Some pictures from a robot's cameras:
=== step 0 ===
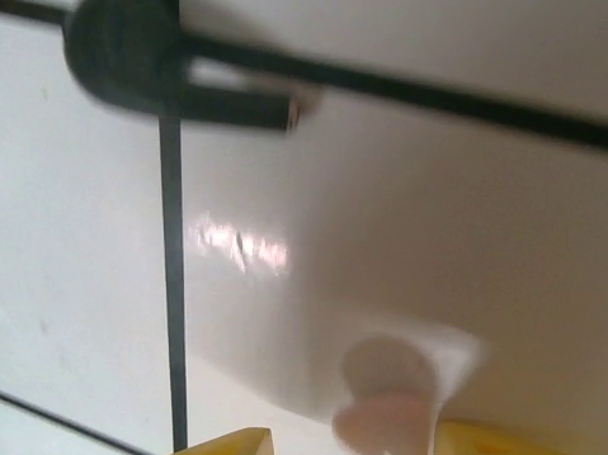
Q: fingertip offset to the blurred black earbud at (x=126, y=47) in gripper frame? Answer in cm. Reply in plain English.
Roughly 3.1 cm left, 6.9 cm up and 0.5 cm forward.

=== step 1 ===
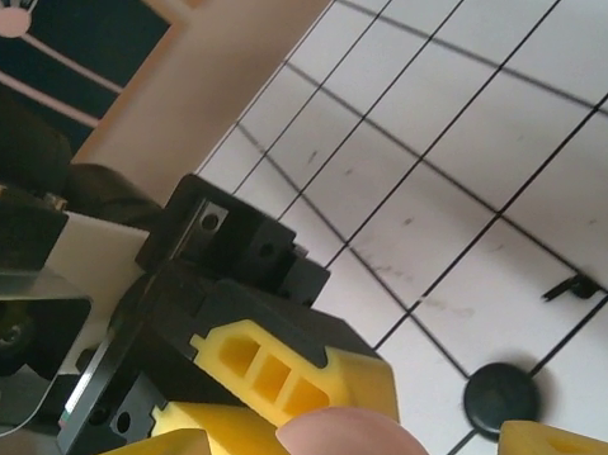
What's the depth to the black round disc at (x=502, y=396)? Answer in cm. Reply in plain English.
30.4 cm from the camera.

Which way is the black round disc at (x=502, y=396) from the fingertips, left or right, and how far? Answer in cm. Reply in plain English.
Just about 9.5 cm right.

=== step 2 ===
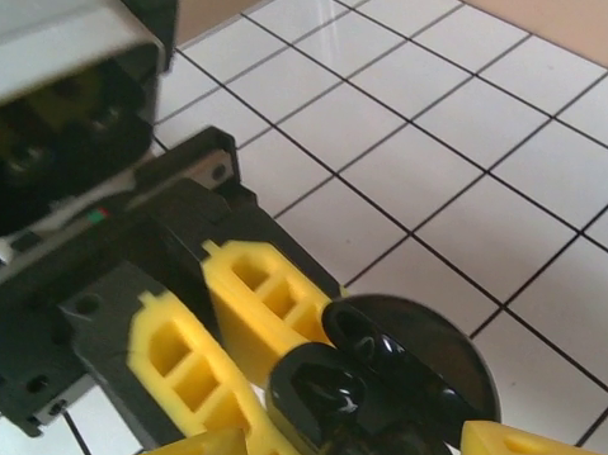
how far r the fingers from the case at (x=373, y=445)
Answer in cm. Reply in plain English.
Something like 0.9 cm.

